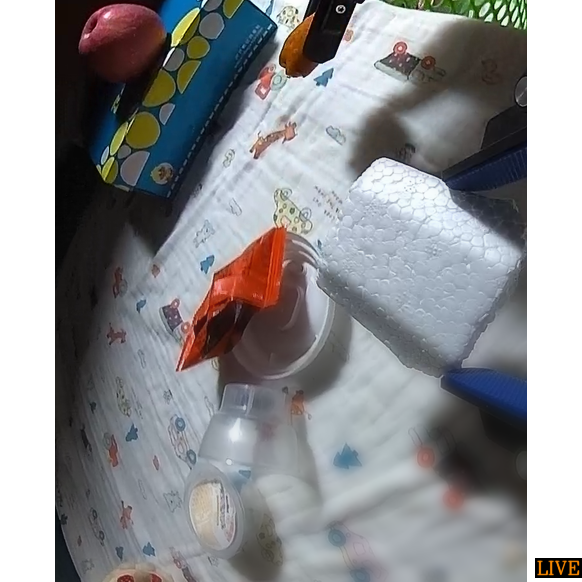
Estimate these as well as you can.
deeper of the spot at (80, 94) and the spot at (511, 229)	spot at (80, 94)
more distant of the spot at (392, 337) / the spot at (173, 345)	spot at (173, 345)
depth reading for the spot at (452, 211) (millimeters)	104
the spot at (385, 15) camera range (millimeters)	248
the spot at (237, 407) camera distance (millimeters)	220
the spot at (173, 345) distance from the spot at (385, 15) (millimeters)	331
